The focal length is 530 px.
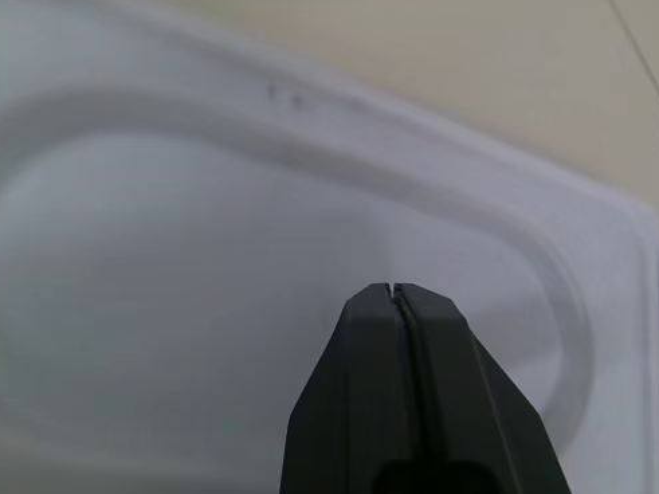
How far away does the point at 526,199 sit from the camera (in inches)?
4.99

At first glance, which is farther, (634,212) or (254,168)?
(634,212)

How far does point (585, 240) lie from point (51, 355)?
0.391ft

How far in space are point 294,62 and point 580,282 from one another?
0.277 feet

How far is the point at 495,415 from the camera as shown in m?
0.062

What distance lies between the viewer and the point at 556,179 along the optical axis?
0.437ft

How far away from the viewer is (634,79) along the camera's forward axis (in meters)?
0.188

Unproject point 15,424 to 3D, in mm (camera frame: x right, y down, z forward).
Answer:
(-45, 25, 75)

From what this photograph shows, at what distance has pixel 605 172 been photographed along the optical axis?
0.158 meters

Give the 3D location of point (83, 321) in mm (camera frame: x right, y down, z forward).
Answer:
(-38, 12, 82)

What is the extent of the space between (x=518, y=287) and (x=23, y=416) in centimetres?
10.0

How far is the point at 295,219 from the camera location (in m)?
0.101

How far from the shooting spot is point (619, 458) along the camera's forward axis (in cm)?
11.8

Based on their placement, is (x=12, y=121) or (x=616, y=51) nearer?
(x=12, y=121)

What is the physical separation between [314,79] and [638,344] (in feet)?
0.333

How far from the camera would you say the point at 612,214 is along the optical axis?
138mm

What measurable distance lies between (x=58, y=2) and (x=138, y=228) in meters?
0.042

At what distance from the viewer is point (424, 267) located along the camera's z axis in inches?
4.37

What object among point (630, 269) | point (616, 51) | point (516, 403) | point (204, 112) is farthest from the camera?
point (616, 51)

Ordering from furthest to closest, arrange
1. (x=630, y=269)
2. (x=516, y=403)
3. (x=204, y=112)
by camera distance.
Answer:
1. (x=630, y=269)
2. (x=204, y=112)
3. (x=516, y=403)

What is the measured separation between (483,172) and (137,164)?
0.076m

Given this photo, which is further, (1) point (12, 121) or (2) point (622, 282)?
(2) point (622, 282)

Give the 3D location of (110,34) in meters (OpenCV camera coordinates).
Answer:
(-0.039, -0.038, 0.095)
